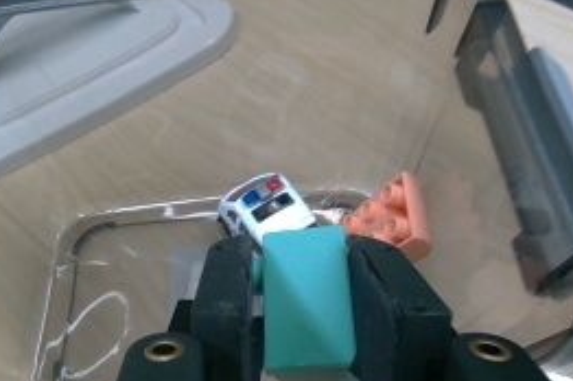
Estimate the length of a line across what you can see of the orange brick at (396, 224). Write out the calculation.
True size ≈ 3.5 cm
Edges: (374, 195), (422, 258)
Apparent size = sqrt((422 - 374)^2 + (258 - 195)^2) = 79 px
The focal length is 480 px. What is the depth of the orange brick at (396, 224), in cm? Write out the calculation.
Depth = focal length * true size / apparent size = 480 * 3.5 / 79 = 21.3 cm
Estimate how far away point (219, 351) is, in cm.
7.6
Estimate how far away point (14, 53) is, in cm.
19.7
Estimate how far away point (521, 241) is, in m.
0.138
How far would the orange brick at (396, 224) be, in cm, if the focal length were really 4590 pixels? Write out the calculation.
Depth = focal length * true size / apparent size = 4590 * 3.5 / 79 = 203.4 cm
